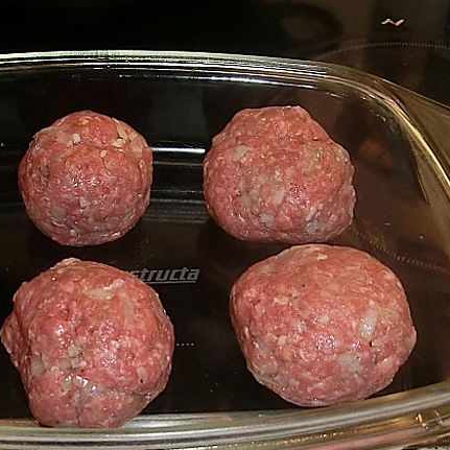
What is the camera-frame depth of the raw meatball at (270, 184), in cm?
38.1
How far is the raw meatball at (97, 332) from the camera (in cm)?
31.9
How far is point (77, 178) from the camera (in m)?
0.38
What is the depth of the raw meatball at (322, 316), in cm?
32.4
